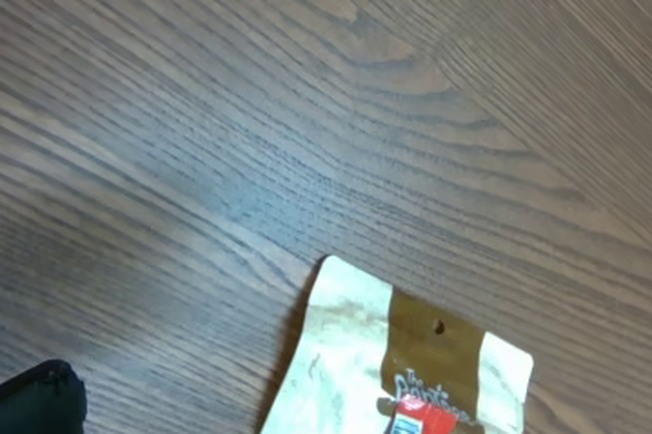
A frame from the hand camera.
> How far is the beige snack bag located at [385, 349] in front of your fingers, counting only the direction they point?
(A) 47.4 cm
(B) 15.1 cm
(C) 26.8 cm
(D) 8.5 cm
B
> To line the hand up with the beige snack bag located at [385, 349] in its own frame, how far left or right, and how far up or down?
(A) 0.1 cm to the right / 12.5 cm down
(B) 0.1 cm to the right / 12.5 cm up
A
